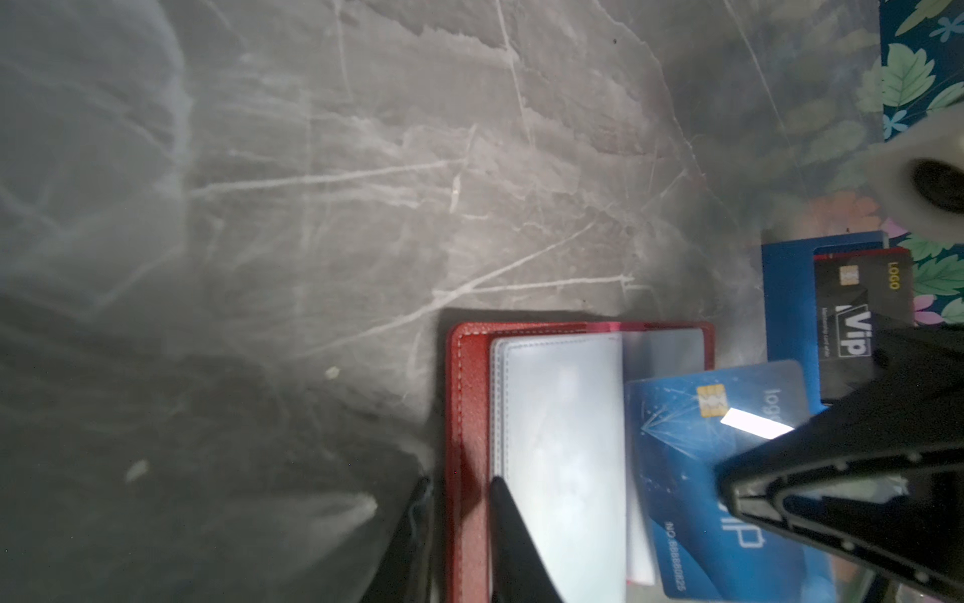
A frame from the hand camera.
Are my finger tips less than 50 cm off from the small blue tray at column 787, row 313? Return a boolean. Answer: True
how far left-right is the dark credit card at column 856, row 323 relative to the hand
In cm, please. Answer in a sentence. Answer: I need to move sideways to line up with the dark credit card at column 856, row 323, and the move is 23.6 cm right.
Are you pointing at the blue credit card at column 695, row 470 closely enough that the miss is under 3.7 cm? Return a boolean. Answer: False
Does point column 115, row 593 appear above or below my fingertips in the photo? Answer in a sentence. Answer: In the photo, point column 115, row 593 is below the fingertips.
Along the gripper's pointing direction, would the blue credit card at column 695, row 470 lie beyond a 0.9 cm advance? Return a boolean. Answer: True
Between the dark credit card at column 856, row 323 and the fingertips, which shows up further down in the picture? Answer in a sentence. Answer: In the picture, the fingertips appear further down.
